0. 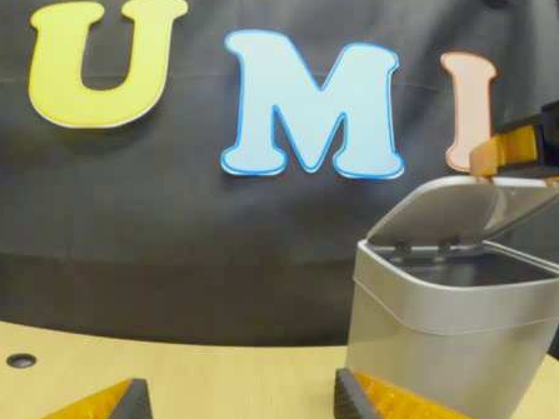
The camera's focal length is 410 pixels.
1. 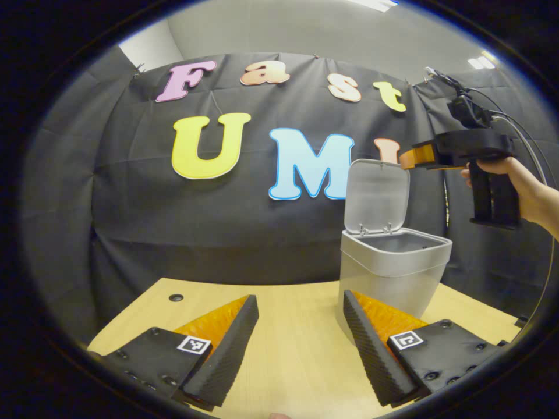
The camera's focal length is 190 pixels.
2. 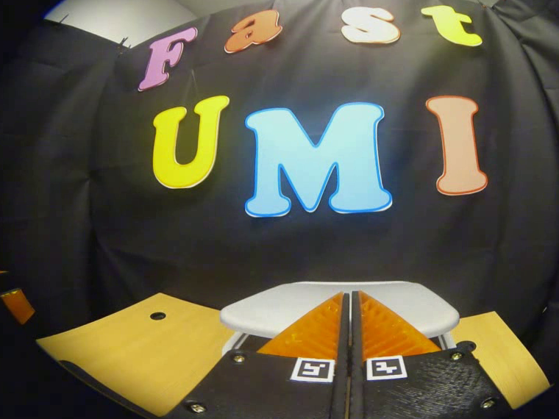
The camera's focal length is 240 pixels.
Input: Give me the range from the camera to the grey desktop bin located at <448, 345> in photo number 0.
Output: about 13.4 in
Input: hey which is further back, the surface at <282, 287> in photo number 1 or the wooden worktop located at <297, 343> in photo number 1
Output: the surface at <282, 287> in photo number 1
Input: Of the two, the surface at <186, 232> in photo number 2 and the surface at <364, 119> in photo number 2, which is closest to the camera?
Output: the surface at <364, 119> in photo number 2
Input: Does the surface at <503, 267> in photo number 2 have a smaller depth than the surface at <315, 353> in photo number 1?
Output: no
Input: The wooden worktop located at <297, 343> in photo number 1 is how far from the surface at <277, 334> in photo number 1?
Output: about 2.5 in
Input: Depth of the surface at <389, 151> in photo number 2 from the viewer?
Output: about 18.3 in
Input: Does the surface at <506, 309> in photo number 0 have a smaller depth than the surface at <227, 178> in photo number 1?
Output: yes
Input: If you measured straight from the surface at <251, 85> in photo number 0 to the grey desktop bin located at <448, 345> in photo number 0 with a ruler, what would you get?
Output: about 25.2 in
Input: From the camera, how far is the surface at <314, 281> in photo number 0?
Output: about 32.6 in
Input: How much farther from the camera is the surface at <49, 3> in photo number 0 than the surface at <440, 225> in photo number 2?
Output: 9.0 in
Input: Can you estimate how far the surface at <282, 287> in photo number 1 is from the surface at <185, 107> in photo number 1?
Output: about 40.8 in
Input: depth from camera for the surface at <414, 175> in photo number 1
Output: about 31.3 in
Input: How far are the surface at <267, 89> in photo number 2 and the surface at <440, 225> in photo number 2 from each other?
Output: about 23.5 in
